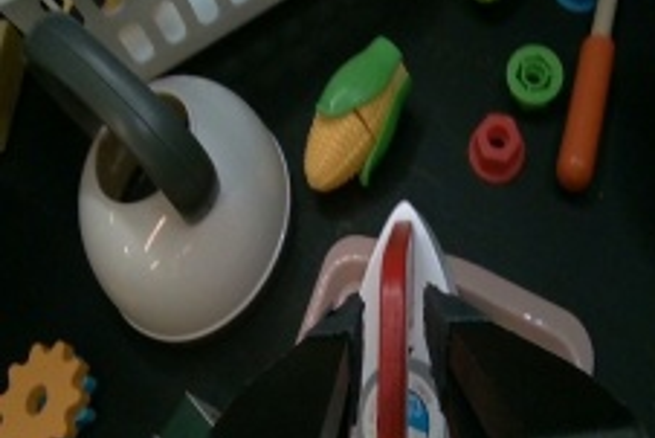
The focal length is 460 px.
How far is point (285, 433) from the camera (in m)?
0.076
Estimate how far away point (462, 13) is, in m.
0.316
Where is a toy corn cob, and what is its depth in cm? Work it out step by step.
Location: (355, 126)
Edges: (321, 104), (392, 129)
Size in the image = sqrt((392 - 321)**2 + (129 - 104)**2) = 75 px
Physical size ~ 4.2 cm
Depth = focal length * physical size / size in the image = 460 * 4.2 / 75 = 25.8 cm
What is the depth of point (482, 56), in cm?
30.1
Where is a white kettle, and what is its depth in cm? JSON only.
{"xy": [186, 192], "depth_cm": 20.5}
